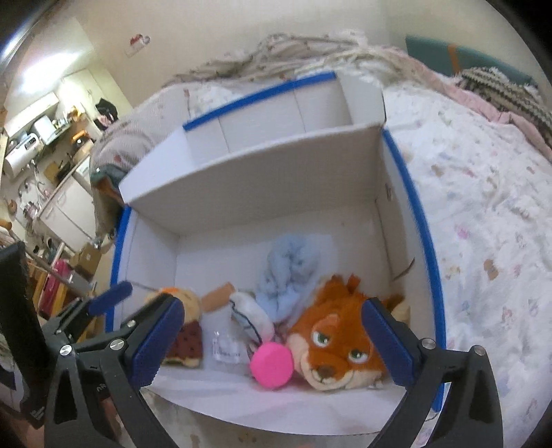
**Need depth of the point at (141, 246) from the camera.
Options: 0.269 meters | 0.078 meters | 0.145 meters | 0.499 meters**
0.269 meters

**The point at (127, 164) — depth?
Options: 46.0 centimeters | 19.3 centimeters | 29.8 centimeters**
46.0 centimeters

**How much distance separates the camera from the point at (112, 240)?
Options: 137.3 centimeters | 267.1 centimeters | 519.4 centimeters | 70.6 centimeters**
70.6 centimeters

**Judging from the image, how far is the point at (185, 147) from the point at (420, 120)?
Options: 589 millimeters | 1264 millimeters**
589 millimeters

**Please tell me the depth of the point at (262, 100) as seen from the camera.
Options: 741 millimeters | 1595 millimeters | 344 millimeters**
344 millimeters

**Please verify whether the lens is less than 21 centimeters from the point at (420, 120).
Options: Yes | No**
No

